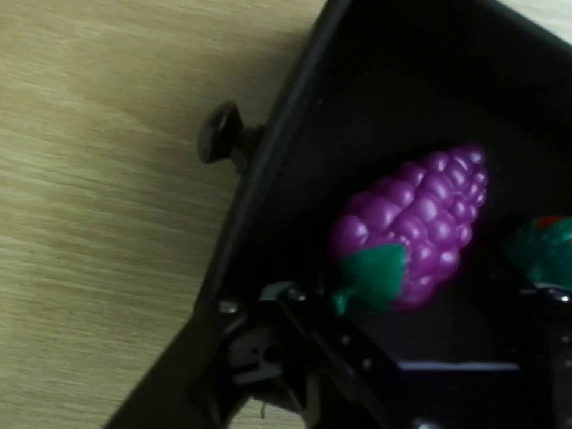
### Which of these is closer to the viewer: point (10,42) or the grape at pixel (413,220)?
grape at pixel (413,220)

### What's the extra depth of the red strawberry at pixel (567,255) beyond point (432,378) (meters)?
0.074

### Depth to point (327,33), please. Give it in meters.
0.125

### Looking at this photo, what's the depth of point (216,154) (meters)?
0.154

